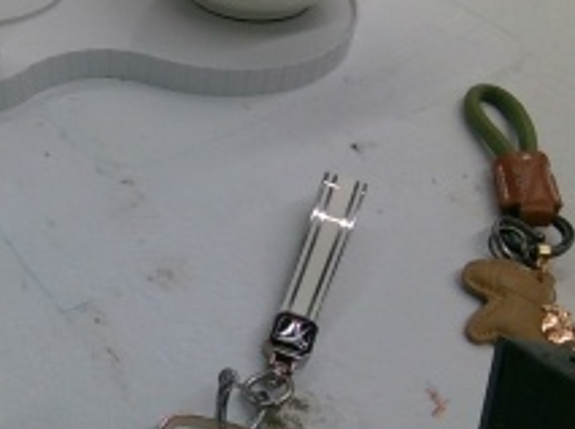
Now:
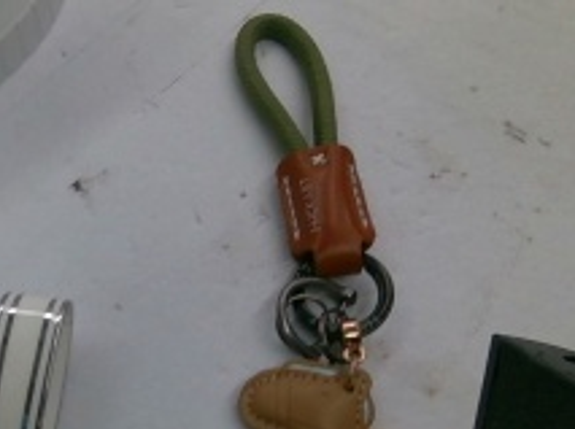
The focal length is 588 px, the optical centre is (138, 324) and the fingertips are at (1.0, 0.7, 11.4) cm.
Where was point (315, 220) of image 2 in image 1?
[522, 187]
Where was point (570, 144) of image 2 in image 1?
out of view
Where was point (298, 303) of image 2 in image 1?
[504, 232]
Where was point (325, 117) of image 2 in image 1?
[529, 140]
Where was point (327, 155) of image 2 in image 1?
[533, 156]
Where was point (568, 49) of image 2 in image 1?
out of view
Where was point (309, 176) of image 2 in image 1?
[519, 165]
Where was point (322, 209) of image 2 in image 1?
[528, 182]
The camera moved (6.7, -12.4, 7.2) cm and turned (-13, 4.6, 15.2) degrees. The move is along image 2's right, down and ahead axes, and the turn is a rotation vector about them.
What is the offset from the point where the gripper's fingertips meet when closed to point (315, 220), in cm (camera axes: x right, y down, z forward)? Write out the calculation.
Same point in image 1: (522, 187)
Lens distortion: small
Corrected for the turn = (522, 187) rotated by (13, -4.6, -15.2) degrees = (424, -51)
Shift in y = -51 - 220 = -271 px
Pixels from centre = -51 - 324 = -375 px
Depth = (focal length * move down - pixels from centre * move ahead) / shift = (588 * (-12.4) - (-375) * 7.2) / (-271) = (-7291.2 - (-2700)) / (-271) = -4591.2 / (-271) = 16.9 cm
Right of the camera = (x - centre x) * depth / focal length = (315 - 138) * 16.9 / 588 = 5.1 cm
Down from the camera = (y - centre y) * depth / focal length = (220 - 324) * 16.9 / 588 = -3.0 cm
Offset = (right, down, depth) - fingertips = (5.1, -3.0, 16.9) - (1.0, 0.7, 11.4) = (4.1, -3.7, 5.5) cm
Between the fingers? no
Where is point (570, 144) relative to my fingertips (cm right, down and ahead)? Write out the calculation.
Same point in image 1: out of view, so can't triangulate
Depth: about 19.2 cm
Right of the camera: about 14.3 cm
Down from the camera: about -5.9 cm
Offset = (right, down, depth) - fingertips = (14.3, -5.9, 19.2) - (1.0, 0.7, 11.4) = (13.3, -6.6, 7.8) cm
Between the fingers? no
